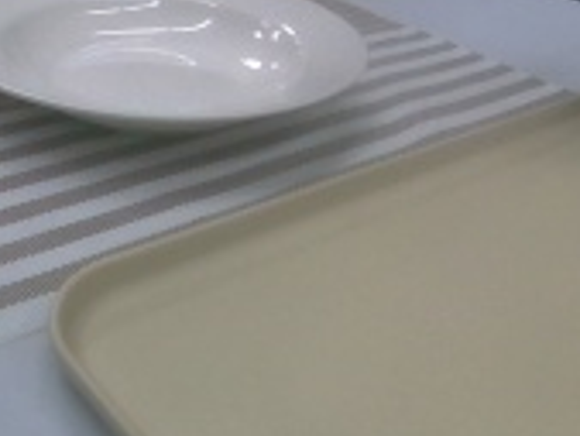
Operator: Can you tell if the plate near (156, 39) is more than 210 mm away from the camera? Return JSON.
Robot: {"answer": true}
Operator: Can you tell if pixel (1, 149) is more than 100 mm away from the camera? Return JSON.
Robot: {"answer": true}
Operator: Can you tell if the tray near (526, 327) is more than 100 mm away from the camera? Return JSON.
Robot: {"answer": true}
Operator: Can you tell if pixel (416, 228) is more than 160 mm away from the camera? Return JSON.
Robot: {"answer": true}
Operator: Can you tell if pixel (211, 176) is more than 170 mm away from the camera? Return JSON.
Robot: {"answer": true}
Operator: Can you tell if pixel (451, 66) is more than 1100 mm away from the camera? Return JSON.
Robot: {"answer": false}
